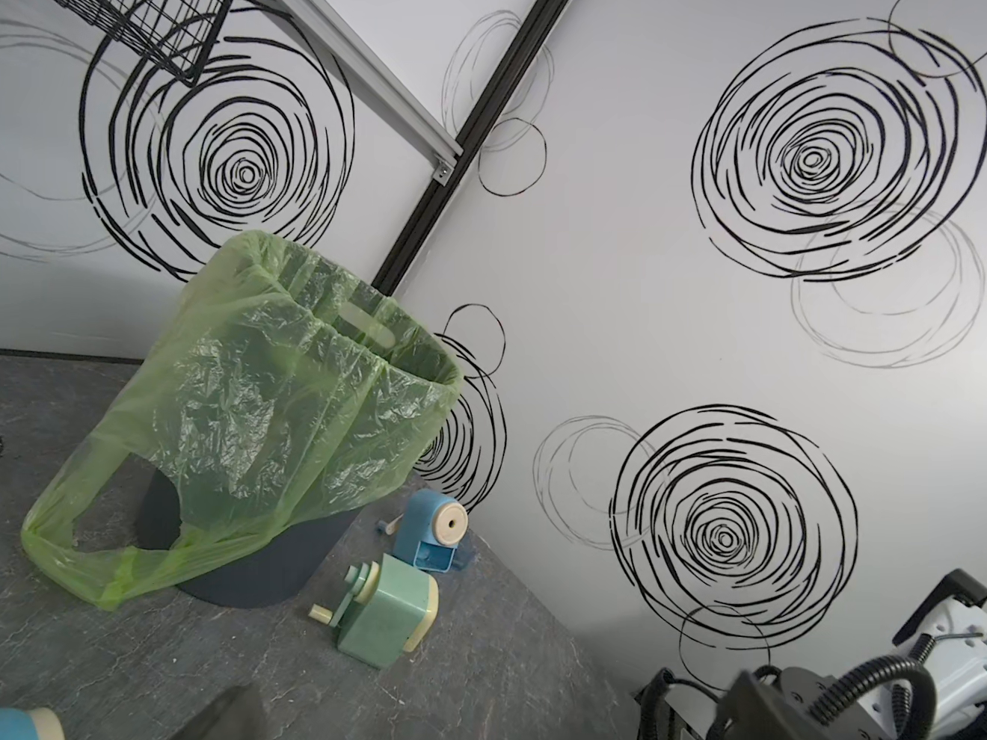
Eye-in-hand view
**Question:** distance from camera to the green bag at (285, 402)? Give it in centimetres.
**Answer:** 31.5 centimetres

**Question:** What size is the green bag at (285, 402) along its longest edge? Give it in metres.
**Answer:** 0.299 metres

